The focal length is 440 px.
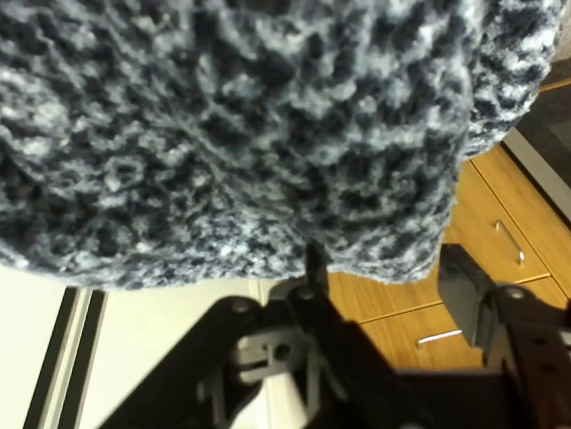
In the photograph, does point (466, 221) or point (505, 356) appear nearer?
point (505, 356)

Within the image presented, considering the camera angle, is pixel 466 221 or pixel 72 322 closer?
pixel 72 322

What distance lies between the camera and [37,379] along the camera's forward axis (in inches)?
27.72

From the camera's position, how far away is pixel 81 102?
0.386 ft

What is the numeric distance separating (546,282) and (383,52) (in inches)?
32.51

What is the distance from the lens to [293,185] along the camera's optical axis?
4.54 inches

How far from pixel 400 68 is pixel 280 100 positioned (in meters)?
0.027

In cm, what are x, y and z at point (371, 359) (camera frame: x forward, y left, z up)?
(9.0, -1.8, -3.0)

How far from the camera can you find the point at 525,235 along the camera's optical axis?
85.2 cm

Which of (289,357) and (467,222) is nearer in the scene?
(289,357)

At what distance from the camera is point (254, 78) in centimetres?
9.4

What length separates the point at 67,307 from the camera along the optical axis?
78.0cm

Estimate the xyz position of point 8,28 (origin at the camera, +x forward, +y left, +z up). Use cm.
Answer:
(10.6, 6.5, 4.4)

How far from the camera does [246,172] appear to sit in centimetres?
11.5

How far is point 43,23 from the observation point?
0.344 feet

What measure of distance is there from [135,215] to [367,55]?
90 mm

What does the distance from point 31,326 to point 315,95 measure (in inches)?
33.97

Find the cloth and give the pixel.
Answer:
(215, 149)
